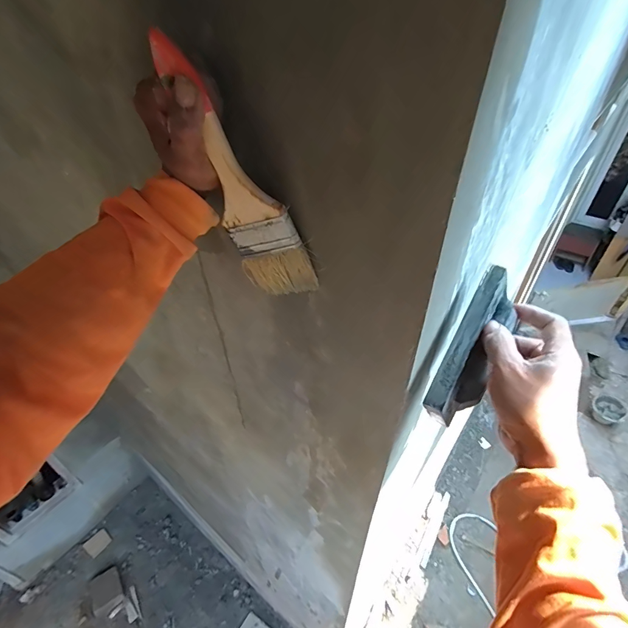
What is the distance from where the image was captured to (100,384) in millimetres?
315

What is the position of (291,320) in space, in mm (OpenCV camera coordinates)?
(-25, 8, 396)

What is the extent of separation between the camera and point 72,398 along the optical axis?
29.6cm

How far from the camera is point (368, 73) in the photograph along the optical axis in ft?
0.68

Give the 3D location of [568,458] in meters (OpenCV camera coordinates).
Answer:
(0.176, 0.100, 0.246)

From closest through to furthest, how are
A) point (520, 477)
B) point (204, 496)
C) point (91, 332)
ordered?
point (520, 477) < point (91, 332) < point (204, 496)

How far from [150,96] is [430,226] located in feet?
0.68

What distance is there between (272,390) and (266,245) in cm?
27.5

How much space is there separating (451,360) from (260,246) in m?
0.20

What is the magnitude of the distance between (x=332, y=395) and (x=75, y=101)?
47.0 centimetres

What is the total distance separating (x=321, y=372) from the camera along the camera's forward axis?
40.3cm

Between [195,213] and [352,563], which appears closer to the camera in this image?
[195,213]

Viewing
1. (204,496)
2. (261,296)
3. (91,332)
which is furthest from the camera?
(204,496)

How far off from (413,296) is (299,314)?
0.15m

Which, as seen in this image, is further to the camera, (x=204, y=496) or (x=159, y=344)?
(x=204, y=496)

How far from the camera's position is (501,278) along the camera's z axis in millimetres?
331

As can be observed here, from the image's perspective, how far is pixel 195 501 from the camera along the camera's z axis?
1.94 metres

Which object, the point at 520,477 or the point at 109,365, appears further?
the point at 109,365

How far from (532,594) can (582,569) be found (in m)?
0.04

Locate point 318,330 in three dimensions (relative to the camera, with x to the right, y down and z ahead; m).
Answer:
(0.005, 0.017, 0.369)

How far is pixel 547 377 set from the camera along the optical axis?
270 millimetres

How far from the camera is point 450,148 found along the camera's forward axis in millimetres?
194

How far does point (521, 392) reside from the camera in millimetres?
270
